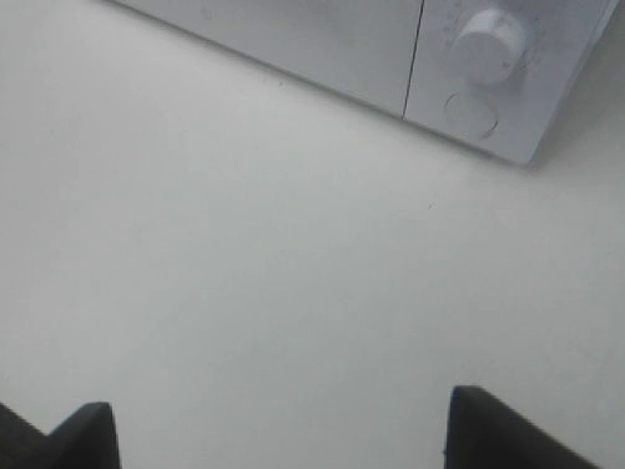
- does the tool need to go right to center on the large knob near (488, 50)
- yes
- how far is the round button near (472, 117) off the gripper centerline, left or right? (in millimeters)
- That's 137mm right.
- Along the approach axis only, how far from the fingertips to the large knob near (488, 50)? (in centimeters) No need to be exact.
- The large knob near (488, 50) is 27cm ahead.
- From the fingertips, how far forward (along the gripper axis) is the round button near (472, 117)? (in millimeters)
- Estimated 311mm.
